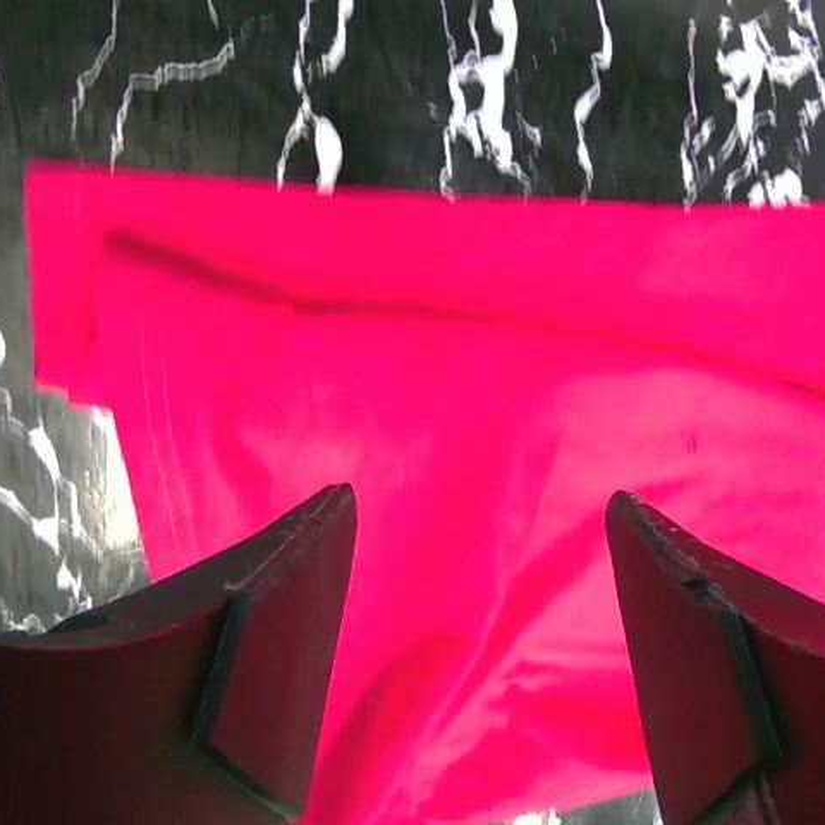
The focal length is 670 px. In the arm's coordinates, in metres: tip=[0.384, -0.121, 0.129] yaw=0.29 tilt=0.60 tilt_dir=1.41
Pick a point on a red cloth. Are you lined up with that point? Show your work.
Red cloth: at (806, 378)
Where the gripper would land, going straight down: (402, 380)
Offset right in the picture ≈ 0.186 m
Offset up in the picture ≈ -0.014 m
Picture right, in the arm's axes = (cos(yaw), sin(yaw)) = (cos(0.29), sin(0.29)) = (0.958, 0.286)
Picture up, in the arm's axes = (-sin(yaw), cos(yaw)) = (-0.286, 0.958)
Move = offset right × picture right + offset up × picture up = 0.186 × (0.958, 0.286) + (-0.014) × (-0.286, 0.958) = (0.182, 0.040) m
Target = tip + move = (0.384, -0.121) + (0.182, 0.040) = (0.566, -0.081) m
Distance to move = √(0.182² + 0.040²) = 0.186 m
Lined up (within 0.02 m)? 0.186 ≥ 0.02, so no
